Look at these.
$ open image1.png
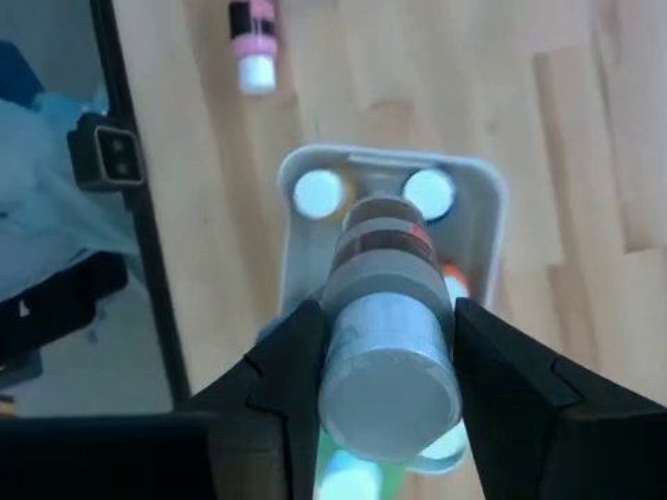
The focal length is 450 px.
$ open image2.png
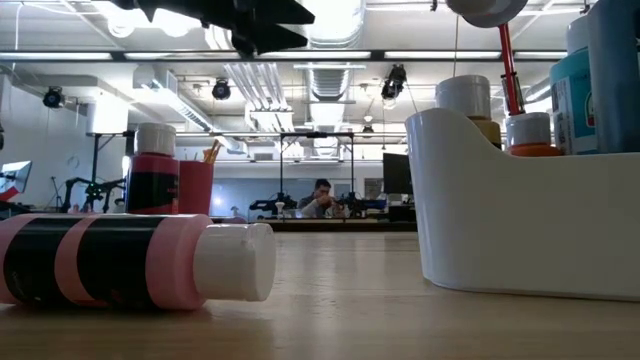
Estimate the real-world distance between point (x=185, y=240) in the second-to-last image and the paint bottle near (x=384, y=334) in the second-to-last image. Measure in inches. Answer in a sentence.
A string stretched from point (x=185, y=240) in the second-to-last image to the paint bottle near (x=384, y=334) in the second-to-last image would measure 13.1 inches.
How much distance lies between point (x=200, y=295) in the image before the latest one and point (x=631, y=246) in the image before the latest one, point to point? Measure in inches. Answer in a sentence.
Measured point to point, point (x=200, y=295) in the image before the latest one and point (x=631, y=246) in the image before the latest one are 13.3 inches apart.
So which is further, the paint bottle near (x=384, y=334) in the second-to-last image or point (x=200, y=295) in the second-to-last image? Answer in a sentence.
From the camera's viewpoint, the farther of the paint bottle near (x=384, y=334) in the second-to-last image and point (x=200, y=295) in the second-to-last image is point (x=200, y=295) in the second-to-last image.
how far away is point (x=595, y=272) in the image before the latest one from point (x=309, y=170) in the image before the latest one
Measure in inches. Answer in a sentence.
The segment joining point (x=309, y=170) in the image before the latest one and point (x=595, y=272) in the image before the latest one has a length of 8.8 inches.
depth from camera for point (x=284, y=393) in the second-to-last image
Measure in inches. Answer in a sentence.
The estimated depth of point (x=284, y=393) in the second-to-last image from the camera is 2.5 inches.
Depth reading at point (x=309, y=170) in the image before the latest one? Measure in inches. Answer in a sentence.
From the lens, point (x=309, y=170) in the image before the latest one is about 11.3 inches away.
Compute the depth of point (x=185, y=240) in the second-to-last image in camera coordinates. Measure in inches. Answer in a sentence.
Point (x=185, y=240) in the second-to-last image lies at roughly 15.2 inches from the camera.
